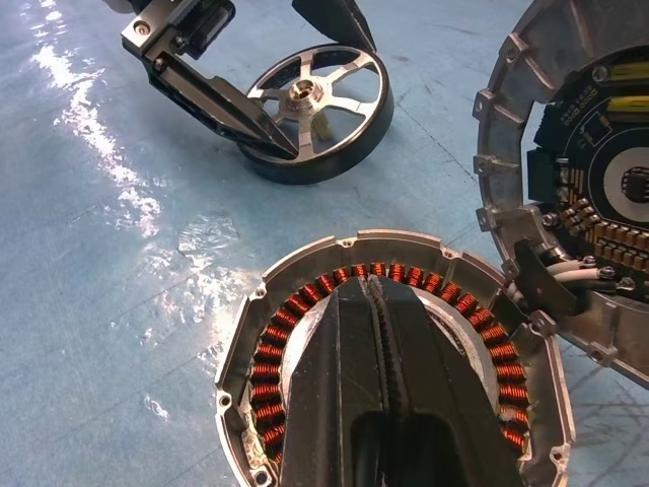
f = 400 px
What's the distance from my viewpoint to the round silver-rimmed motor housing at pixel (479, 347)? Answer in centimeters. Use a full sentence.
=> Looking through the camera, the round silver-rimmed motor housing at pixel (479, 347) is about 12.0 cm away.
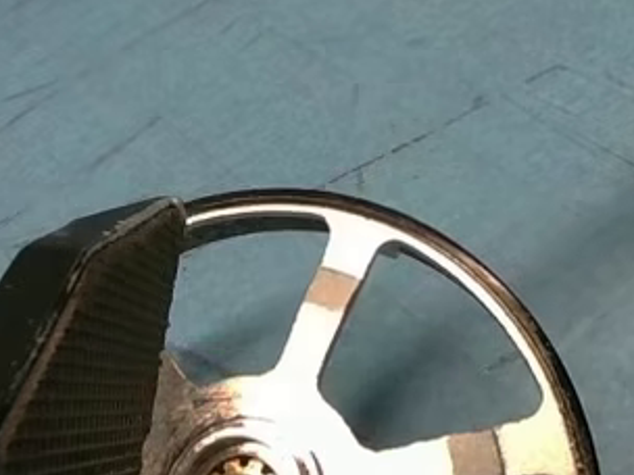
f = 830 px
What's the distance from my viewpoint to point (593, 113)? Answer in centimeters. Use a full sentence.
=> Looking through the camera, point (593, 113) is about 17.4 cm away.
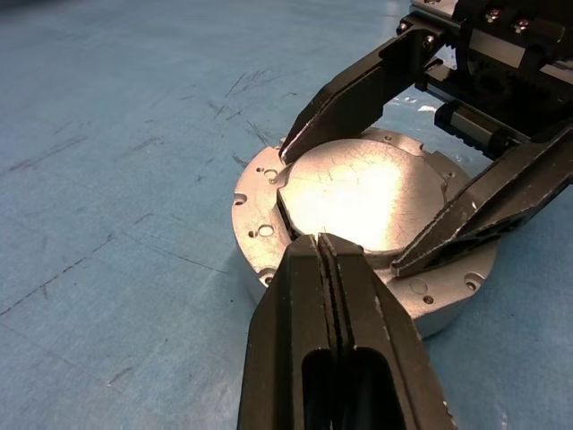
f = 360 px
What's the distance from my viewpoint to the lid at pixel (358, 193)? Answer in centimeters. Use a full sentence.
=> Looking through the camera, the lid at pixel (358, 193) is about 12.3 cm away.
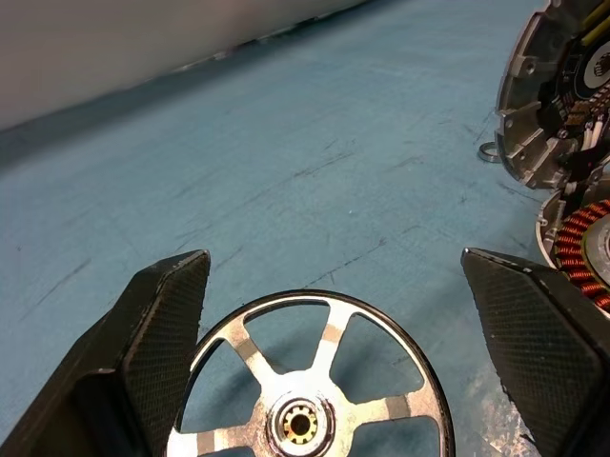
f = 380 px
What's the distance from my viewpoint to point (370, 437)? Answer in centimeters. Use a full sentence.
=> Looking through the camera, point (370, 437) is about 12.8 cm away.
